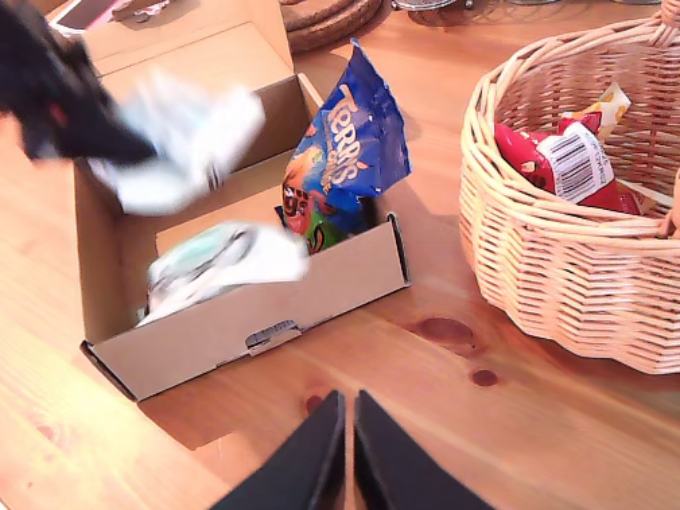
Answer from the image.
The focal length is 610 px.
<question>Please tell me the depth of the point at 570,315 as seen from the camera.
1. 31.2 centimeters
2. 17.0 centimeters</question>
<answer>1</answer>
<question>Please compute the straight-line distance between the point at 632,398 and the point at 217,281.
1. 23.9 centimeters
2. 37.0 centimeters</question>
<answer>1</answer>
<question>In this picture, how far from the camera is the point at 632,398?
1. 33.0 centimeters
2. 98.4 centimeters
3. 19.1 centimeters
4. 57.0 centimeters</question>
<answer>1</answer>
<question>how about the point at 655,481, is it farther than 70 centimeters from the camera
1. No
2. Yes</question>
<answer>1</answer>
